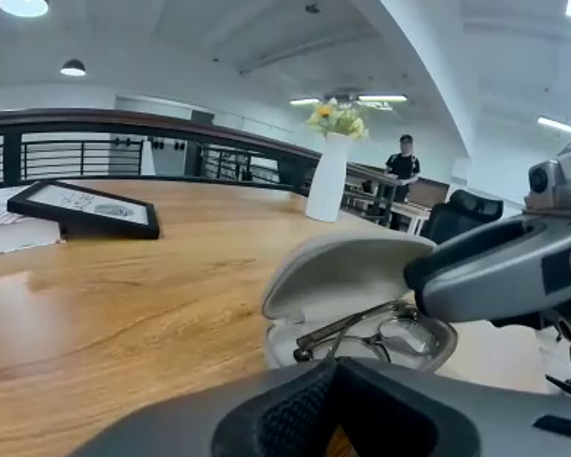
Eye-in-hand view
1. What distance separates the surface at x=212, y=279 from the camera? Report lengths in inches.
Roughly 9.1 in from the viewpoint.
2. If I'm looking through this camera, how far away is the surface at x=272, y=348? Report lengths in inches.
I'd say 5.7 in.
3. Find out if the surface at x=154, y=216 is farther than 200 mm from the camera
yes
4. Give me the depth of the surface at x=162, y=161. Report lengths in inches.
About 219.6 in from the camera.
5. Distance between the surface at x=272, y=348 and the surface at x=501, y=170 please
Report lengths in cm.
586.7 cm
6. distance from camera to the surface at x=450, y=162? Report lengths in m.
Around 4.315 m.
